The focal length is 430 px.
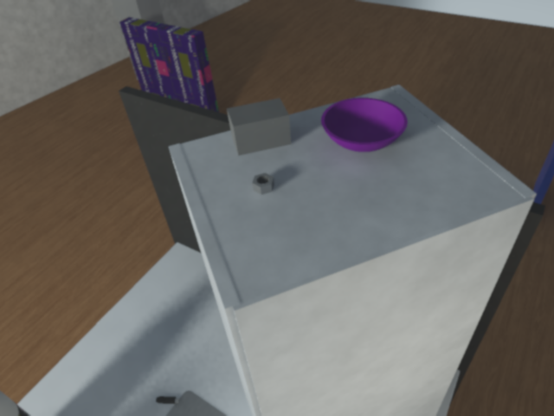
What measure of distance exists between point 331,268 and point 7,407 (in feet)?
1.99

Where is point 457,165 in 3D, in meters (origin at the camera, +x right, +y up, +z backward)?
(0.153, 0.036, -0.360)

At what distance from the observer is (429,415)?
611 millimetres

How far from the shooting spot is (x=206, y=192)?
14.20 inches

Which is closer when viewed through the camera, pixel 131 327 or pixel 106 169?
pixel 131 327

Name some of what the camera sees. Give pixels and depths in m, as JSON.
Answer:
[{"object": "block", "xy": [260, 126], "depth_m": 0.379}, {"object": "bowl", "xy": [363, 123], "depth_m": 0.408}, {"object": "nut", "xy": [263, 184], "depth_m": 0.350}]

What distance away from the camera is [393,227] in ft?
1.04

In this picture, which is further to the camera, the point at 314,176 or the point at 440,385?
the point at 440,385

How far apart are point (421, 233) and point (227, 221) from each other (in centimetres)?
14.6

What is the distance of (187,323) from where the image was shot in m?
0.93

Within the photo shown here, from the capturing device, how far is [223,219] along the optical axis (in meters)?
0.34

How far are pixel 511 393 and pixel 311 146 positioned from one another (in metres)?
1.59

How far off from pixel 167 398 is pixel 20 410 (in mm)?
234

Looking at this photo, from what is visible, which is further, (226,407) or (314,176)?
(226,407)

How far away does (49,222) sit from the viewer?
240.4 cm

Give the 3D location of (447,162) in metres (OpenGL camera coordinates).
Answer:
(0.146, 0.039, -0.365)

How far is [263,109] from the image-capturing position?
15.31 inches

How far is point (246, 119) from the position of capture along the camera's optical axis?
0.38 m
